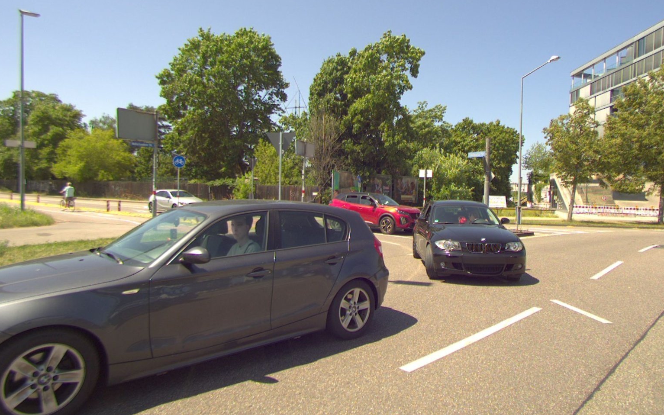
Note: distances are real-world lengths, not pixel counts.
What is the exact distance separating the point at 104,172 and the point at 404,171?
120 feet

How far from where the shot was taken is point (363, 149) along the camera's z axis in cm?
3786

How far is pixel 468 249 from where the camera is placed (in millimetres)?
7201

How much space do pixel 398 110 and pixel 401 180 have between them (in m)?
10.5

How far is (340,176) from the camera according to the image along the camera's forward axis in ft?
120

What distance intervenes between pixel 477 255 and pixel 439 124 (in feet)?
195

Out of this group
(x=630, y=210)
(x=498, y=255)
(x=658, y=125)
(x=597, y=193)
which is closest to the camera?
(x=498, y=255)

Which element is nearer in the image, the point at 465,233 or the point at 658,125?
the point at 465,233

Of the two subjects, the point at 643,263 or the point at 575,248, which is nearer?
the point at 643,263

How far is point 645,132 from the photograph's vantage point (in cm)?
3014

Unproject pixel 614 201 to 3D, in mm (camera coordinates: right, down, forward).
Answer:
(38703, -871, 56714)

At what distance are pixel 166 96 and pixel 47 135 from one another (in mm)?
19878

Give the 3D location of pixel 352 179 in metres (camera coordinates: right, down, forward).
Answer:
(1.89, -2.36, 37.84)

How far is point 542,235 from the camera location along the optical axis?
1714 centimetres

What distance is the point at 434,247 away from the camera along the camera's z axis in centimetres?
757

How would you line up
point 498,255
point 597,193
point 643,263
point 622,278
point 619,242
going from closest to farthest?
point 498,255, point 622,278, point 643,263, point 619,242, point 597,193

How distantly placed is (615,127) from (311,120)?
2522cm

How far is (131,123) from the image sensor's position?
16.5 meters

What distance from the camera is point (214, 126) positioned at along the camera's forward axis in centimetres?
5333

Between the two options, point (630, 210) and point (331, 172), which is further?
point (630, 210)

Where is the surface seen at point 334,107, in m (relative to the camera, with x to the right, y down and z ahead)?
(0.31, -9.08, 40.09)

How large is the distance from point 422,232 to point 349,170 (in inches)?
1340

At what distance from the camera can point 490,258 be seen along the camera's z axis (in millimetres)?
7105
